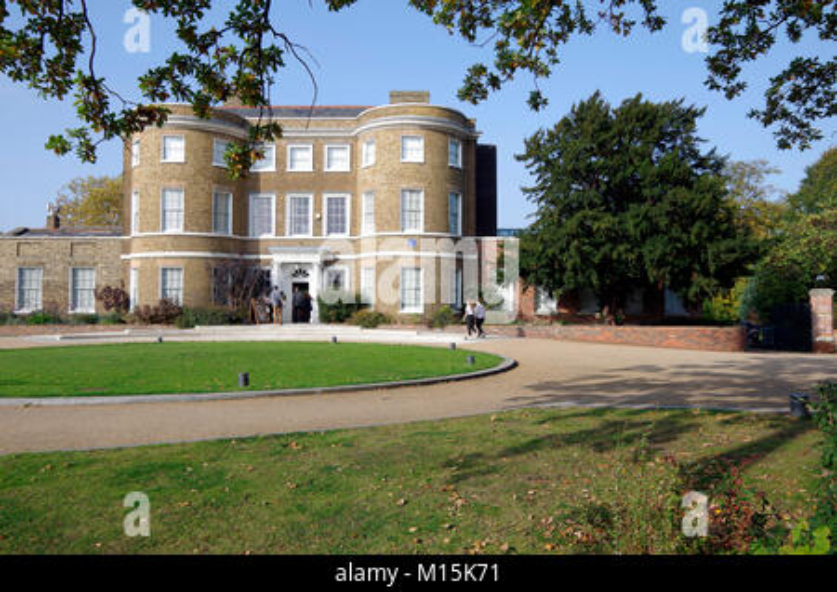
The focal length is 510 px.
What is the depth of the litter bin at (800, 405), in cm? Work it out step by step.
Opposite edges: (799, 392), (799, 418)
True size ≈ 33.8 cm
Size in the image = 418 - 392 = 26 px
Distance from the camera = focal length * true size / size in the image = 510 * 33.8 / 26 = 663.0 cm
